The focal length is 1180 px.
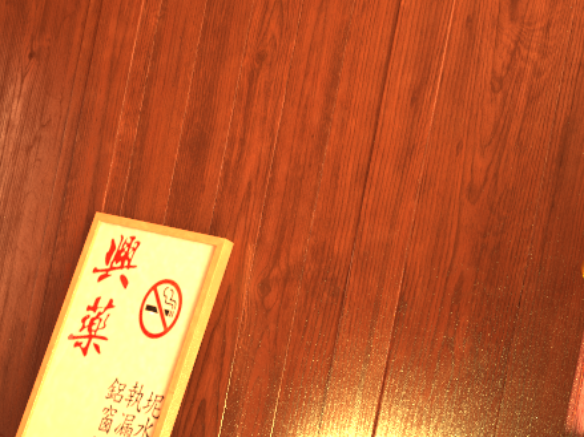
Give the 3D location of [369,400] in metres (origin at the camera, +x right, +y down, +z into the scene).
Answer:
(0.16, 0.39, 2.53)

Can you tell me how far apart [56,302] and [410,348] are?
944mm

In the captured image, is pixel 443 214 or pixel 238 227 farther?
pixel 238 227

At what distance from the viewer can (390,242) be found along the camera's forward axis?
2542mm

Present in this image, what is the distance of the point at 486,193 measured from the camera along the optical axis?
8.09 feet

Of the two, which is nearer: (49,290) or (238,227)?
(238,227)

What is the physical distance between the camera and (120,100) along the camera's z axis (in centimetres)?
290

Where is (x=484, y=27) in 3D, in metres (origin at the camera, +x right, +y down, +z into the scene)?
(0.41, -0.41, 2.50)

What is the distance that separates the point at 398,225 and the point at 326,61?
16.5 inches

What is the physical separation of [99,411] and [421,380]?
0.75 meters

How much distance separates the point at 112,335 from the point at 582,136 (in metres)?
1.15

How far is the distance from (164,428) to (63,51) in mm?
1042

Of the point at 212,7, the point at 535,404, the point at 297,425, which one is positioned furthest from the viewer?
the point at 212,7

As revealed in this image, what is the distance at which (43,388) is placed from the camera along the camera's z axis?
2786 millimetres

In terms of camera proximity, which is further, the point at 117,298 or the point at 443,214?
the point at 117,298

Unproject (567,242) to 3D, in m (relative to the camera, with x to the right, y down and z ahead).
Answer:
(0.55, 0.05, 2.38)

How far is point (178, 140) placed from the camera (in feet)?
9.26

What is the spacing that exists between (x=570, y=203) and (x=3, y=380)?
1.51 meters

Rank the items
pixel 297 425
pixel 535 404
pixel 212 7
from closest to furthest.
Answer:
1. pixel 535 404
2. pixel 297 425
3. pixel 212 7

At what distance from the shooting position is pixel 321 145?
2.65 meters

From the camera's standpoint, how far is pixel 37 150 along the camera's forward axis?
3.02 meters

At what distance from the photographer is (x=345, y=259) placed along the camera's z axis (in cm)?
260

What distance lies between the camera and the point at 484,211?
246 centimetres
